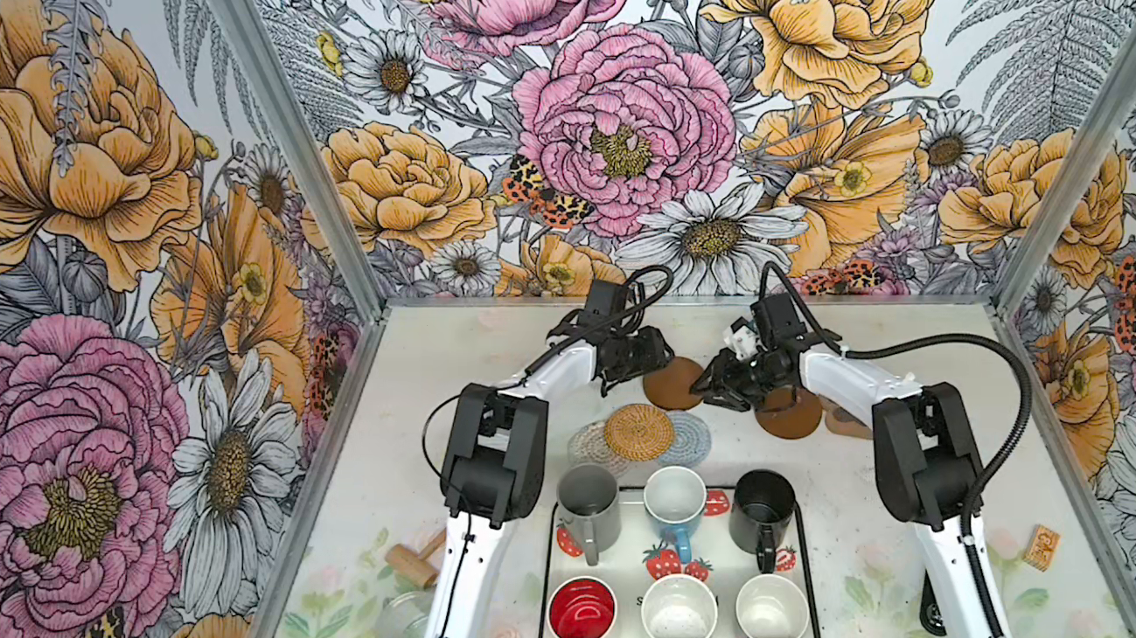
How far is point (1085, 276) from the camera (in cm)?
106.8
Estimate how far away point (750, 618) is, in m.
0.858
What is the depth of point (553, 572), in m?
0.896
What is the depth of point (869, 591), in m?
0.892
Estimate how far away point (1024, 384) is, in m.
0.636
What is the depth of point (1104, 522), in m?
1.006
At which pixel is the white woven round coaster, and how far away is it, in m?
(586, 446), 1.032 m
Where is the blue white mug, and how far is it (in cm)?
(674, 496), 91.3 cm
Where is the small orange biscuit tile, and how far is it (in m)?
(1041, 544), 0.921 m
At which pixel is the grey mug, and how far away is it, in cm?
(589, 516), 84.9 cm
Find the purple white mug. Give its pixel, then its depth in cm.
(772, 611), 86.2 cm
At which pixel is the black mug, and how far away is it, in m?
(763, 506), 0.950 m
